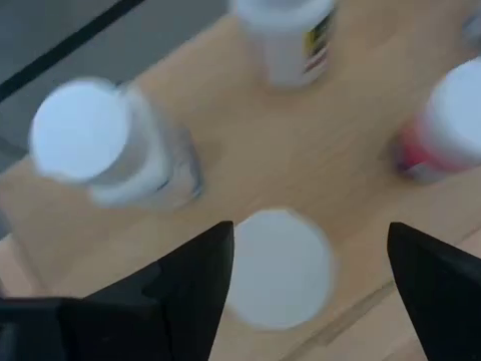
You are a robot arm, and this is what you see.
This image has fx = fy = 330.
The separation between the fingertips and the white-capped white bottle located at column 106, row 148 measures eight centimetres.
